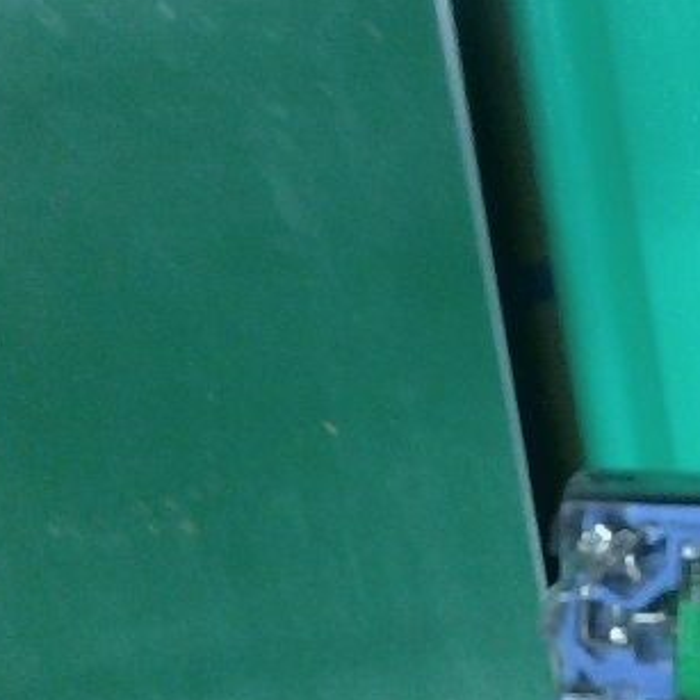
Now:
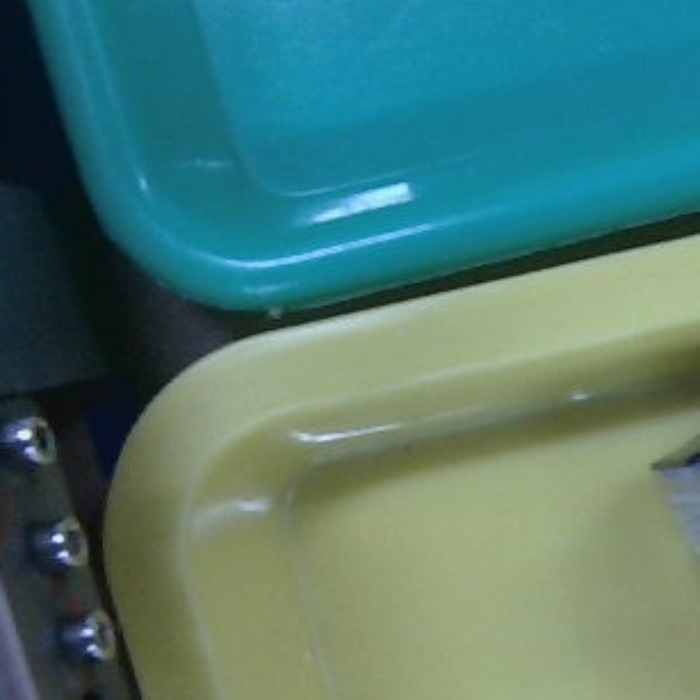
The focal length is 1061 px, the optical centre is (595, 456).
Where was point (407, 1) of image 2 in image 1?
out of view
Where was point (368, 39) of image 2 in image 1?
out of view
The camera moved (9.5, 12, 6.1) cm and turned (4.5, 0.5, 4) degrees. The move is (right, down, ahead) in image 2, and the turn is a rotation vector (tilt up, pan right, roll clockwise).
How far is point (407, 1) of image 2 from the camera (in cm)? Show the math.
In image 1: out of view, so can't triangulate
Estimated depth ~ 19.9 cm
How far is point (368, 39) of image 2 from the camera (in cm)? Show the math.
In image 1: out of view, so can't triangulate
Estimated depth ~ 20.0 cm
